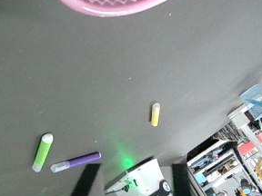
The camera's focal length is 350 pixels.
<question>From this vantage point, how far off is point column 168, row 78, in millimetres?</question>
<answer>about 595 millimetres</answer>
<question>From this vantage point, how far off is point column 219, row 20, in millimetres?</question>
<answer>about 488 millimetres</answer>
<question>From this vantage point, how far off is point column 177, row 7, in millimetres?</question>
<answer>about 390 millimetres</answer>
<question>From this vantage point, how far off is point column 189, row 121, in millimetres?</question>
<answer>about 1046 millimetres</answer>
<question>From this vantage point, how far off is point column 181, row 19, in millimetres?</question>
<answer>about 422 millimetres</answer>
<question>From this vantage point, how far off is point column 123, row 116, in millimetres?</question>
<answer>about 653 millimetres</answer>
